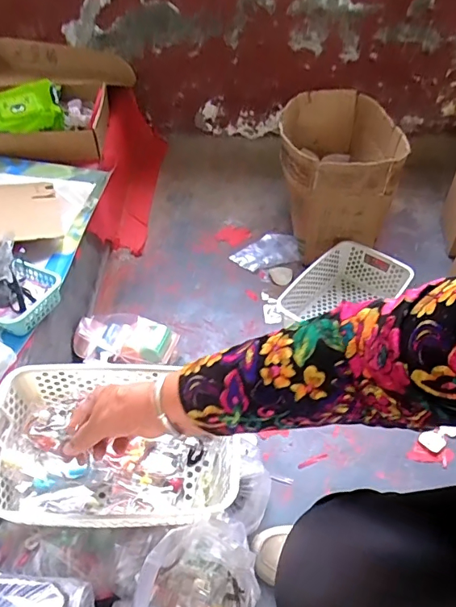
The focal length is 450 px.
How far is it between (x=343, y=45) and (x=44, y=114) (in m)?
0.94

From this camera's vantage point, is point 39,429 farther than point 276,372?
Yes

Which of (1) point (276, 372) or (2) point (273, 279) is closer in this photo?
(1) point (276, 372)

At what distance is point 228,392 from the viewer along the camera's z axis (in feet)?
1.28

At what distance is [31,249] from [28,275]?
0.286ft

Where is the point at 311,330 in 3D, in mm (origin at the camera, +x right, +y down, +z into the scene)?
(68, 24, 364)

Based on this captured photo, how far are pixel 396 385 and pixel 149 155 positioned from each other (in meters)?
1.44

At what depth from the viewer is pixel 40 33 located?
5.018 ft

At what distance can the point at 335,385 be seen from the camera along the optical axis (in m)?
0.35

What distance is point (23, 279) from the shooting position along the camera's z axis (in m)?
0.80

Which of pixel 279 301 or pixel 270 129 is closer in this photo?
pixel 279 301

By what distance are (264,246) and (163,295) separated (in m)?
0.31

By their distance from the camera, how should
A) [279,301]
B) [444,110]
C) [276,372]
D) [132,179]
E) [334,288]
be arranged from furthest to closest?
[444,110]
[132,179]
[334,288]
[279,301]
[276,372]

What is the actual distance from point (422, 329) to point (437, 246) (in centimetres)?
109.8

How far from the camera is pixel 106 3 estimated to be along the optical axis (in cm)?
145.7

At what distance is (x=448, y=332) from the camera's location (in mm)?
247

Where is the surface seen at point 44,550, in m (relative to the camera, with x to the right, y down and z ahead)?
(-0.220, 0.300, 0.524)

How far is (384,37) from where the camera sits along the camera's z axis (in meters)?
1.52

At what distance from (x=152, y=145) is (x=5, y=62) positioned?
1.764 ft

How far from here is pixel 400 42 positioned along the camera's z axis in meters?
1.54

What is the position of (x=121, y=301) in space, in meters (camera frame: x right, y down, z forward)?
(-0.261, 0.001, 1.128)

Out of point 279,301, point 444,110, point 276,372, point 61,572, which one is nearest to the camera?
point 276,372

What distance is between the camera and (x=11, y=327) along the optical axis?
747mm
